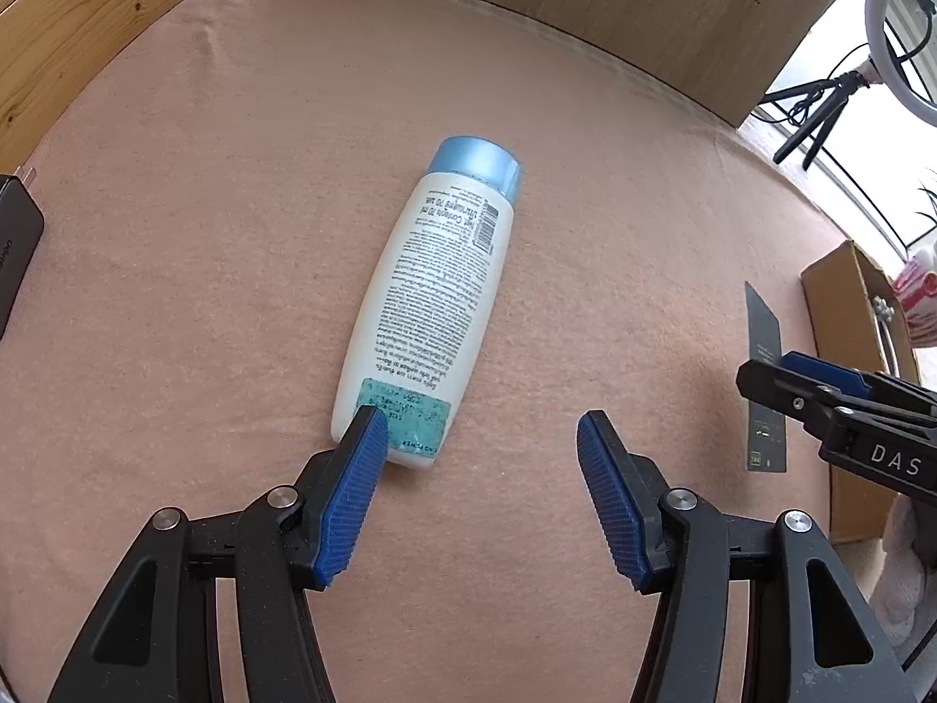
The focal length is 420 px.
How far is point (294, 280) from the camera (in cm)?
15.4
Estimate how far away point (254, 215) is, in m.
0.159
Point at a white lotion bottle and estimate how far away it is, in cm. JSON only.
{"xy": [433, 296], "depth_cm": 14.4}
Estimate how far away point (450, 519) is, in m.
0.137
